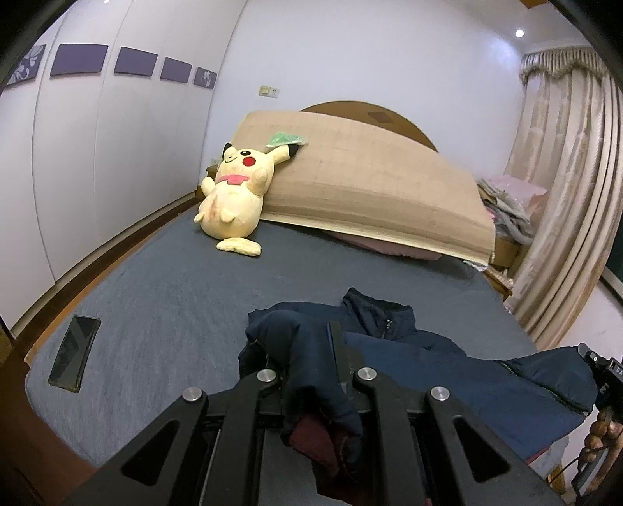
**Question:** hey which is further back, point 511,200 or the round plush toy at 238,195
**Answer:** point 511,200

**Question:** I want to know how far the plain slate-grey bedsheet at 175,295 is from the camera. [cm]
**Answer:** ~41.9 cm

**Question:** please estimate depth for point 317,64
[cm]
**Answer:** ~135.4 cm

